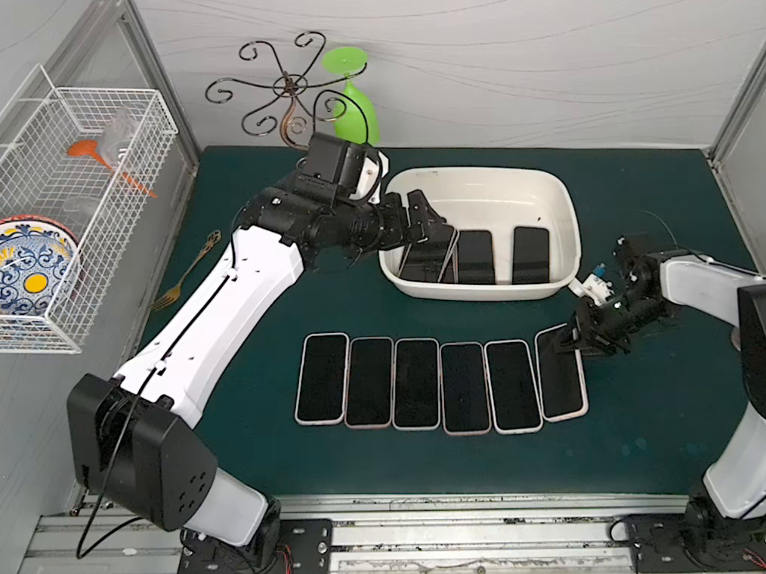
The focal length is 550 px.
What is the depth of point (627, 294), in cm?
81.7
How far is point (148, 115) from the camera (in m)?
0.744
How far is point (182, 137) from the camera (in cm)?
119.2
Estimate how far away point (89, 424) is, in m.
0.419
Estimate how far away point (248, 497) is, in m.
0.618
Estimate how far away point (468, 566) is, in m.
0.741
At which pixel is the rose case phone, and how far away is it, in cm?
(371, 362), 92.0 cm
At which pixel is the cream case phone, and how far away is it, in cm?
(510, 372), 90.4 cm
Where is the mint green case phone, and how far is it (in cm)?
(415, 385), 89.0 cm
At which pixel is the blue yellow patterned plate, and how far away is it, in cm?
(13, 266), 63.1 cm
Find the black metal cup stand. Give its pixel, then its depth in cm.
(257, 122), 82.7 cm
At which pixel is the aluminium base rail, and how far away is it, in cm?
(375, 541), 76.3 cm
